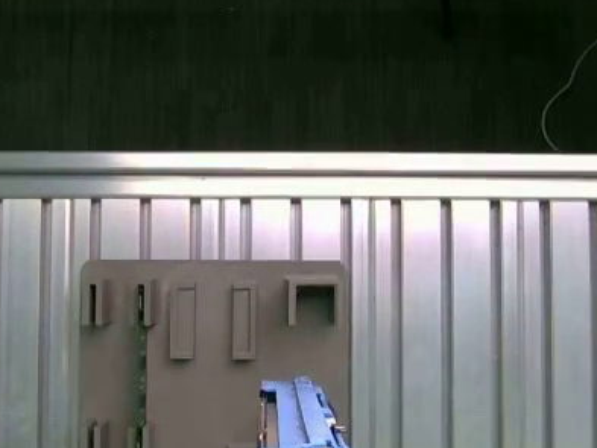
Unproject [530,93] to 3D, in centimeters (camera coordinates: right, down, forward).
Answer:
(50.3, -28.2, 134.1)

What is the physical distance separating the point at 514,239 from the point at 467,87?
0.922m

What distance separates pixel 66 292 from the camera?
18.17 inches

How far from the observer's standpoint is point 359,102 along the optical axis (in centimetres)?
131.9

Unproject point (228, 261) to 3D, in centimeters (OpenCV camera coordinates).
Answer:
(-5.4, 3.0, 46.3)

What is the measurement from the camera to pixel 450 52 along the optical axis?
1338mm

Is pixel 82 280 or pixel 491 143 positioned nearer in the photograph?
pixel 82 280

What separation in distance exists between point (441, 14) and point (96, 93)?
76.9cm

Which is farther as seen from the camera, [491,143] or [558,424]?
[491,143]

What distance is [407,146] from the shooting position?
131.9 centimetres

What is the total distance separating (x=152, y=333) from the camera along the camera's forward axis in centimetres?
45.2

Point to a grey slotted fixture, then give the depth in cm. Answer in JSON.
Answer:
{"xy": [213, 384], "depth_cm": 45.1}

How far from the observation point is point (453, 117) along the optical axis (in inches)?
52.25

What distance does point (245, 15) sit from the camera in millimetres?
1323

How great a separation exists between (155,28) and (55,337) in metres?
1.004

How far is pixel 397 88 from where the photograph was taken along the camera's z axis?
1.326 meters

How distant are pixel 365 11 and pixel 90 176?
101.2 centimetres

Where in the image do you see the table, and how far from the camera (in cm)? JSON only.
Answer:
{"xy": [541, 340], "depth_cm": 48.0}

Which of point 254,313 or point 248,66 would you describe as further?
point 248,66
